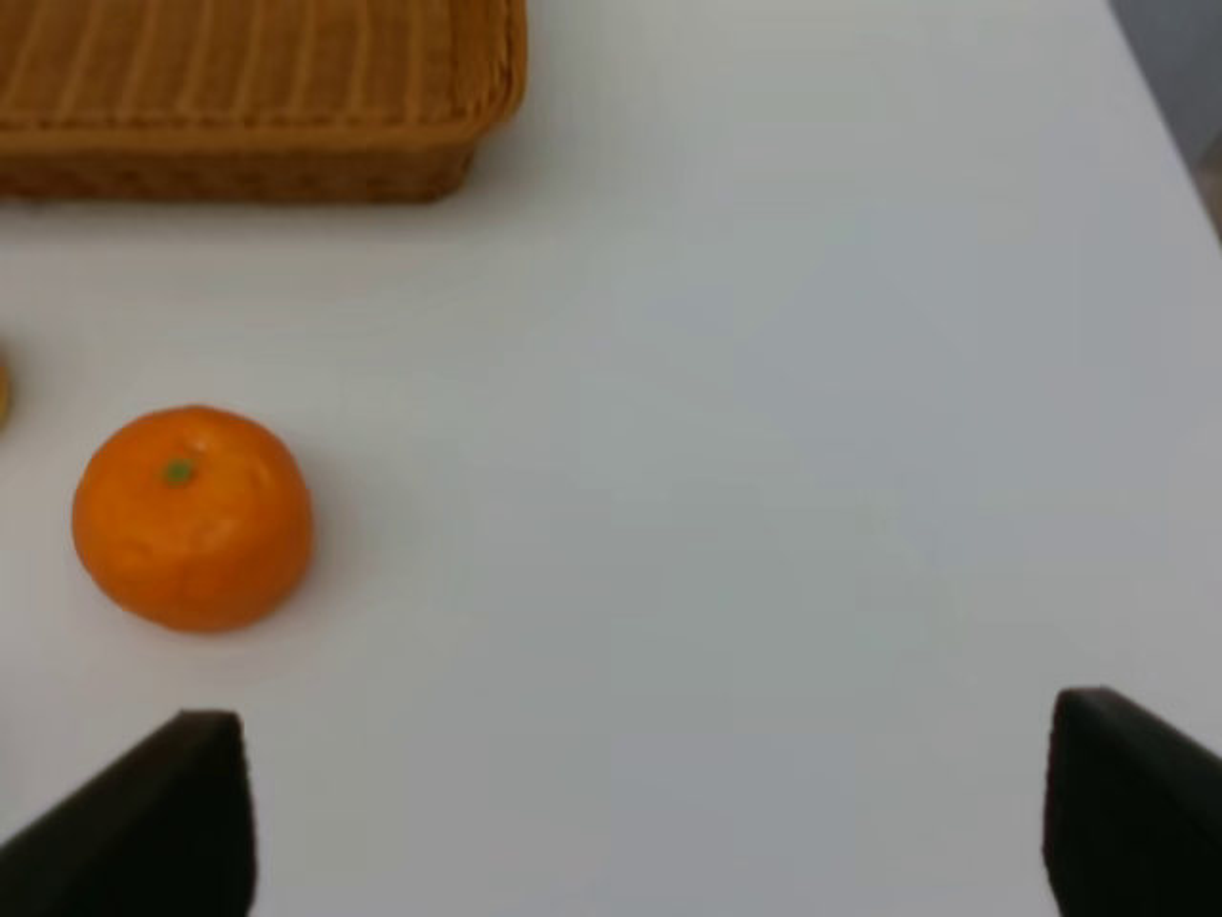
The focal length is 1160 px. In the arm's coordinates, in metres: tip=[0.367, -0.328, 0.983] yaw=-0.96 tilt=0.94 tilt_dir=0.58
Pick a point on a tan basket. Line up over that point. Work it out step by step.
Tan basket: at (230, 169)
Going straight down, the gripper lands: below the image
Error right in the image ≈ -0.131 m
Error up in the image ≈ 0.296 m
Image right, in the arm's axes = (cos(yaw), sin(yaw)) = (cos(-0.96), sin(-0.96)) = (0.574, -0.819)
Image up, in the arm's axes = (-sin(yaw), cos(yaw)) = (0.819, 0.574)
Move = error right · image right + error up · image up = -0.131 · (0.574, -0.819) + 0.296 · (0.819, 0.574) = (0.167, 0.277) m
New position = tip + move = (0.367, -0.328) + (0.167, 0.277) = (0.534, -0.051) m
Length of the move = √(0.167² + 0.277²) = 0.323 m
Lined up to begin with (within 0.02 m)? 0.323 ≥ 0.02, so no
